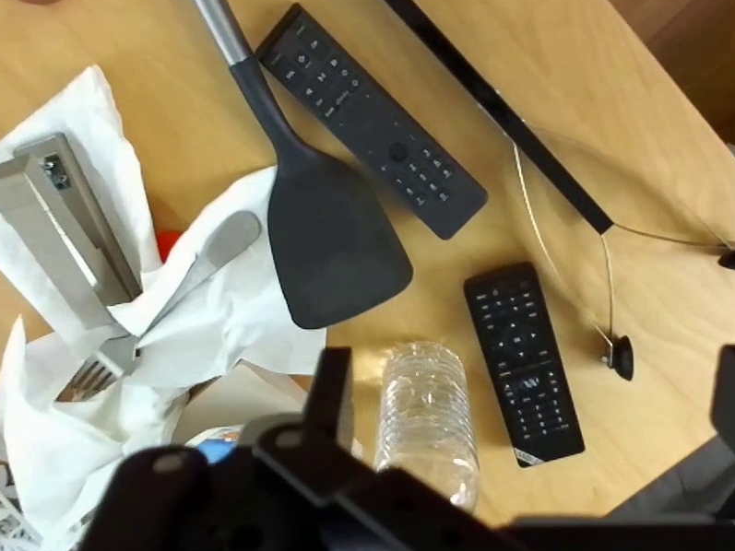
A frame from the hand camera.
The black spatula seen at (333, 235) appears at a camera distance of 47 centimeters.
Measured point to point, the grey stapler seen at (46, 240) and point (605, 80) are 39 centimeters apart.
Behind point (337, 416), at a greater camera distance, sits the grey stapler seen at (46, 240), by 34 centimeters.
The camera is separated from the crumpled white napkin seen at (97, 116) by 46 centimeters.
The picture puts point (543, 343) at a depth of 49 centimeters.
The estimated depth of point (74, 46) from the camera is 47 centimeters.
